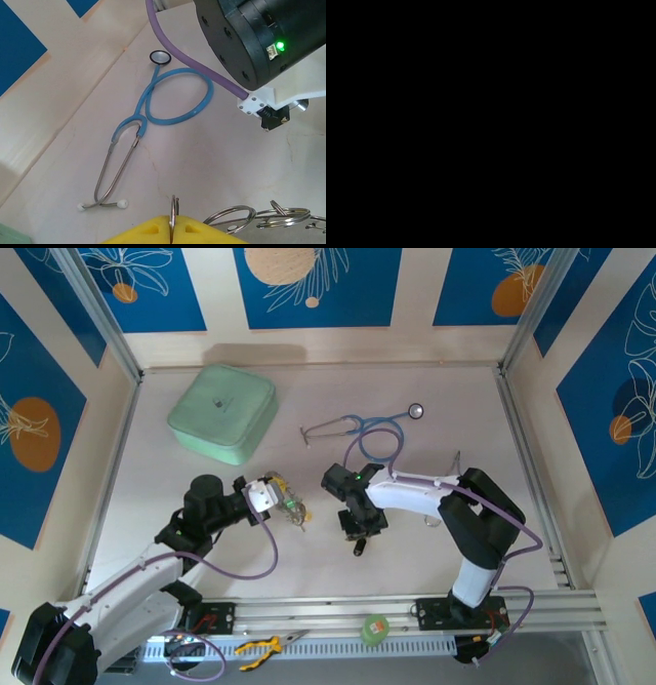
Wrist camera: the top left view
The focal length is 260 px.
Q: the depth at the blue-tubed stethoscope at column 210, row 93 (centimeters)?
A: Around 41.1 centimeters.
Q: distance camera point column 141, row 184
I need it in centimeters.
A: Roughly 35.6 centimeters.
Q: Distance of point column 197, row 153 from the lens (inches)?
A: 13.6 inches, roughly.
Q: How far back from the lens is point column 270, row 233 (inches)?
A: It's 5.0 inches away.
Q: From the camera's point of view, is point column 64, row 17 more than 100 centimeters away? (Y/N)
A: N
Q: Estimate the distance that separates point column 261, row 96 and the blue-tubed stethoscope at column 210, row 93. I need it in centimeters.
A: 20.6 centimeters or so.
